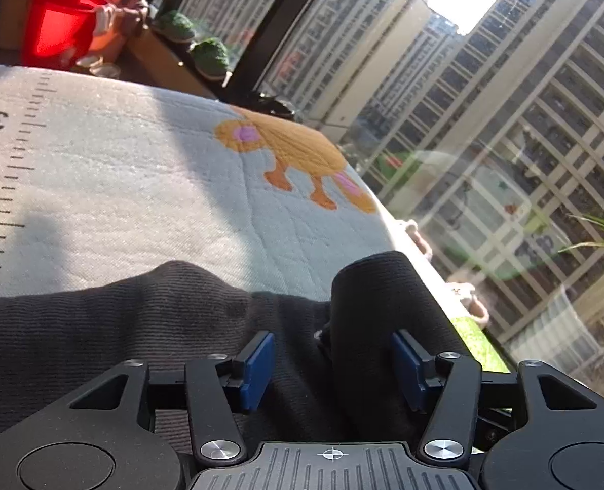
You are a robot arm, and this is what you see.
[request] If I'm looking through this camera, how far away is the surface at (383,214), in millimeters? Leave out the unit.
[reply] 408
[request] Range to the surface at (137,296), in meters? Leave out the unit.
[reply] 0.156
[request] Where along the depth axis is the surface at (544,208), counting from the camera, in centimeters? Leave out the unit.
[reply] 90.6
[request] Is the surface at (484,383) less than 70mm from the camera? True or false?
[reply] false
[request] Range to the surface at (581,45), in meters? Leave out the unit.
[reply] 0.715
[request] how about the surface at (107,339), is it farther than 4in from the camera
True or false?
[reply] true
